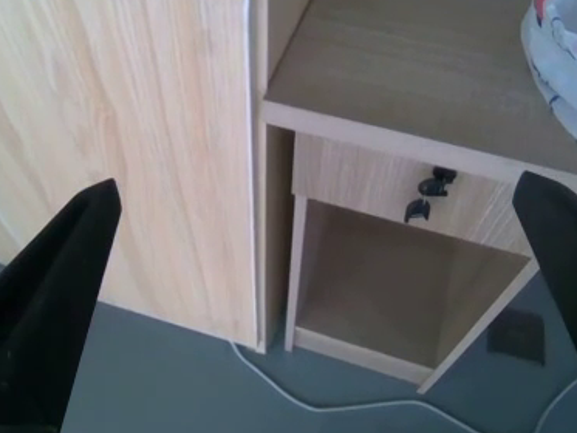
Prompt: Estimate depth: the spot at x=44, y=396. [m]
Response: 0.089 m

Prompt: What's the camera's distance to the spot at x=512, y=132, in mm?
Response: 455 mm

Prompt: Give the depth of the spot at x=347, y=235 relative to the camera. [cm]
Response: 105.9 cm

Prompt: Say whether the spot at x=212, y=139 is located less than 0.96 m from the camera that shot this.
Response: yes

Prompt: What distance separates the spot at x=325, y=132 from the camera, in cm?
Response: 47.0 cm

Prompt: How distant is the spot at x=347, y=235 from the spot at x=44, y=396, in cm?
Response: 98.4 cm

